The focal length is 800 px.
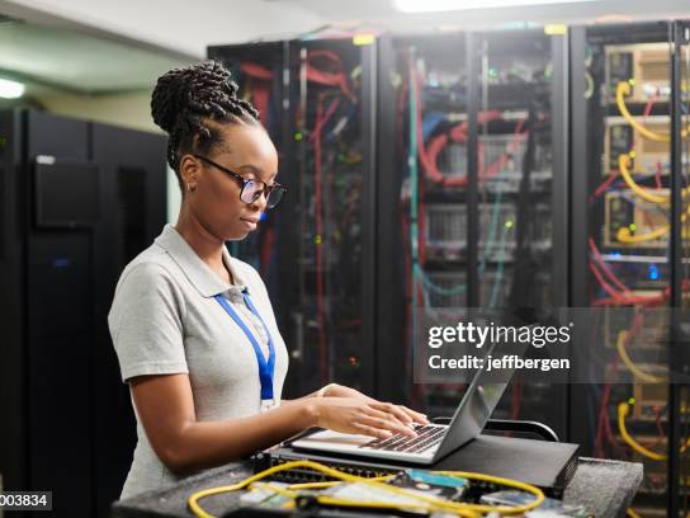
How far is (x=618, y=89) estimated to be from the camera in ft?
10.1

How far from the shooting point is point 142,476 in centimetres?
145

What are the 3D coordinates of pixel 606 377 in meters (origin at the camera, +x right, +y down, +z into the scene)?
(1.02, 0.46, 3.12)

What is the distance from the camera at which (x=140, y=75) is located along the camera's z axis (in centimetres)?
492

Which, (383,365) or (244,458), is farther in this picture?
(383,365)

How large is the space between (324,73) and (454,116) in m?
0.57

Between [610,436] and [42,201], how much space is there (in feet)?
8.30

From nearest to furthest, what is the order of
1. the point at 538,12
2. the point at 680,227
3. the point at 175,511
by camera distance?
1. the point at 175,511
2. the point at 680,227
3. the point at 538,12

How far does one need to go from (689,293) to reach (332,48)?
5.56ft

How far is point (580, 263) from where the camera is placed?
3.07m

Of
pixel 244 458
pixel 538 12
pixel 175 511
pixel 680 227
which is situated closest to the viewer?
pixel 175 511

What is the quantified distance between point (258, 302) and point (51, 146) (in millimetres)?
2226

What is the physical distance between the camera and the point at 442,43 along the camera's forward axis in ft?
10.6

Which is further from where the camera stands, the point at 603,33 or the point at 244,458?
the point at 603,33

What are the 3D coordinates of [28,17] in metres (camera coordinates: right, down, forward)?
(-1.26, -0.96, 3.19)

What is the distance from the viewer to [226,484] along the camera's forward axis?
1202mm

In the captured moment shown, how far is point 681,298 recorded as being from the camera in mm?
2998

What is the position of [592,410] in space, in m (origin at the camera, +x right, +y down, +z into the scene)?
(0.96, 0.59, 3.11)

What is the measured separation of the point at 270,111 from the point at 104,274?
120cm

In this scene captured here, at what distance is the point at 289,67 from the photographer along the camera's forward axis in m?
3.36

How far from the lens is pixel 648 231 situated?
3084 millimetres

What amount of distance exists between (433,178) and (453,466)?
2.20 metres

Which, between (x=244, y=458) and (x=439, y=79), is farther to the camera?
(x=439, y=79)
